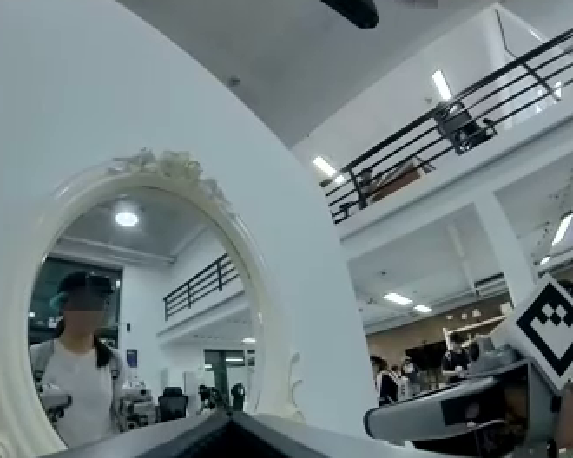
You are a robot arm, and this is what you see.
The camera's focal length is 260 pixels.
Pixel <351, 141> lies at roughly 495.7 cm from the camera.
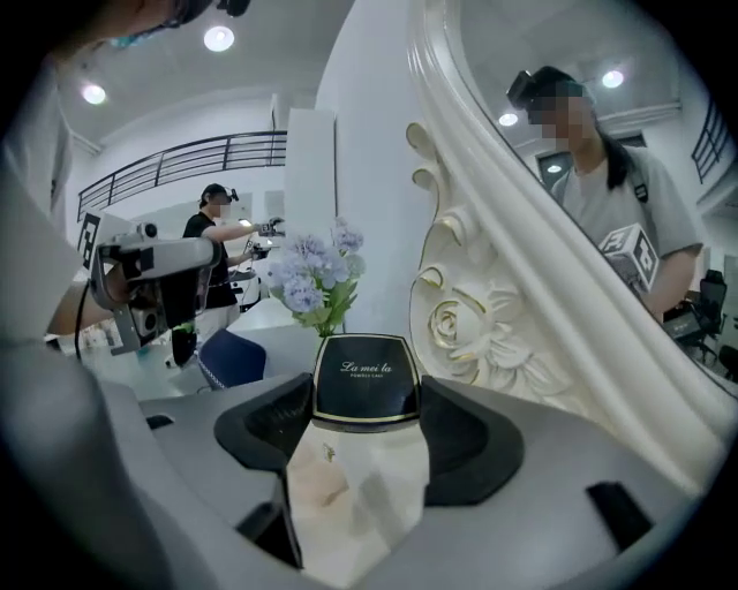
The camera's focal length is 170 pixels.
Pixel <308, 167> lies at roughly 73.2 cm from the camera.
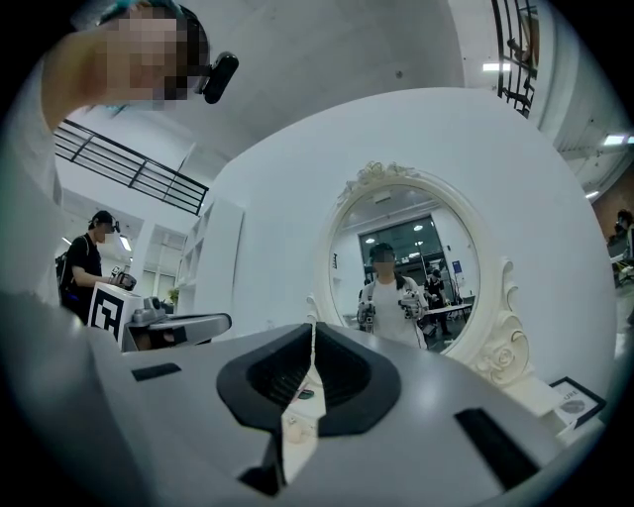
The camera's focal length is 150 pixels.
Pixel <382, 171> lies at roughly 46.4 cm from the camera.
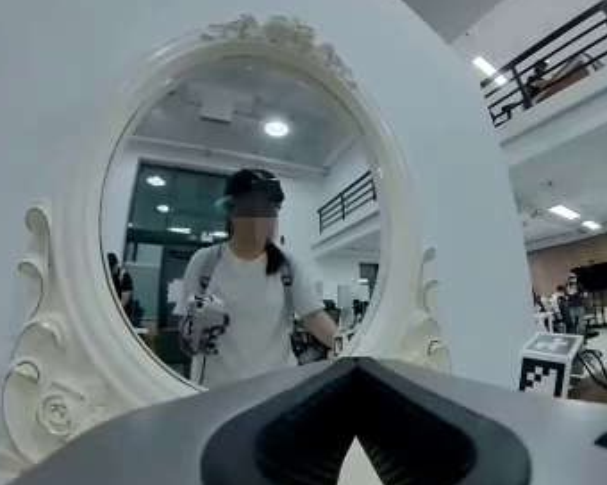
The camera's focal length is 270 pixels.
Pixel <588, 147> lies at roughly 179.9 cm from the camera.
